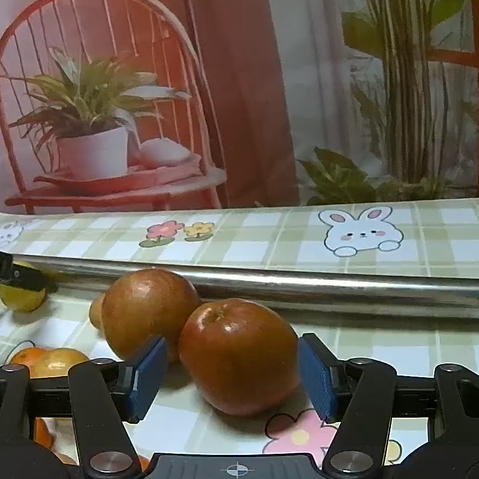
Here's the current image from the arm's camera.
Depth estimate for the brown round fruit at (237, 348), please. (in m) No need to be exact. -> 0.20m
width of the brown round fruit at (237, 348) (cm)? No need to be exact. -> 6cm
